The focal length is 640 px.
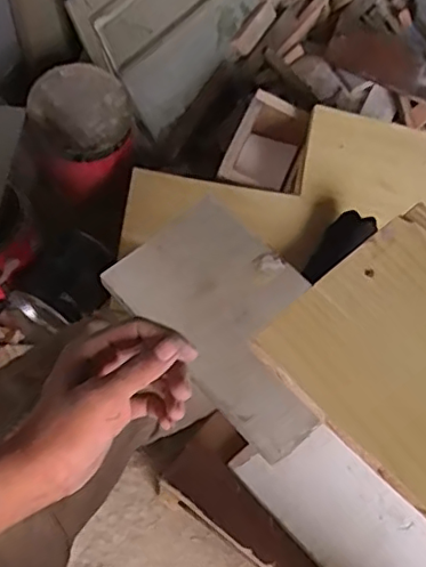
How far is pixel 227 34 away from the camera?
1.17 meters

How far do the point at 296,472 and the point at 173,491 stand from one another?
5.61 inches

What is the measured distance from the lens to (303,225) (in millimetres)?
994

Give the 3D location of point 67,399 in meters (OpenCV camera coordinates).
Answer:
(-0.088, 0.072, 0.380)

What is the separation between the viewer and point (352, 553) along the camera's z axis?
2.119 feet

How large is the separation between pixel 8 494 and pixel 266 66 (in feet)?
3.34

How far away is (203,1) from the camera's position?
1.14 m

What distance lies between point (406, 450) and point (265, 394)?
190mm

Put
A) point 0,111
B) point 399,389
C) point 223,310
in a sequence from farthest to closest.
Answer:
point 0,111 > point 223,310 > point 399,389

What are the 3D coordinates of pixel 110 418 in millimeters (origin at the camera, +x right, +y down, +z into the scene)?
(-63, 83, 381)

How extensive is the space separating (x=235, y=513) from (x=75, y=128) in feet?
1.97

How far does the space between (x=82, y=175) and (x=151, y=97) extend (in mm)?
214

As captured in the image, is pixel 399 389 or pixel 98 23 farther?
pixel 98 23

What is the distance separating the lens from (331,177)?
3.336 ft

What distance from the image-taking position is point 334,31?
1239 mm

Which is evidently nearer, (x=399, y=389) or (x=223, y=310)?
(x=399, y=389)

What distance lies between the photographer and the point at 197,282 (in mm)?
631

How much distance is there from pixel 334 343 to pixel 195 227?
0.27 m

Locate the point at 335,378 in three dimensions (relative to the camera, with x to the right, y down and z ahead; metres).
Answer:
(0.080, 0.063, 0.409)

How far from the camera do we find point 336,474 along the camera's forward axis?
679 mm

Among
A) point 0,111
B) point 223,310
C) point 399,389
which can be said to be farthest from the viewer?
point 0,111

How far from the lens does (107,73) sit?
3.383 feet
